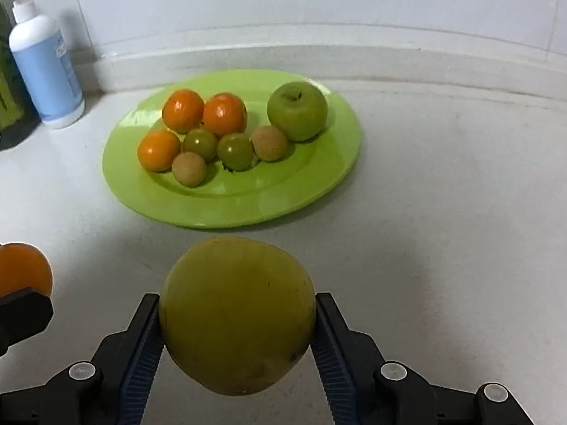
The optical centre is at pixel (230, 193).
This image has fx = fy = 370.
**Suppose the camera sits at the origin with axes x right, y down, z forward. Where, in millimetres, is the soap bottle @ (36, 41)?**
-209, -169, 311

**How is the green apple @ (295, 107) positioned relative to the camera? Give its x, y, z in millimetres, where the axes are x right, y down, z forward.**
46, -75, 274

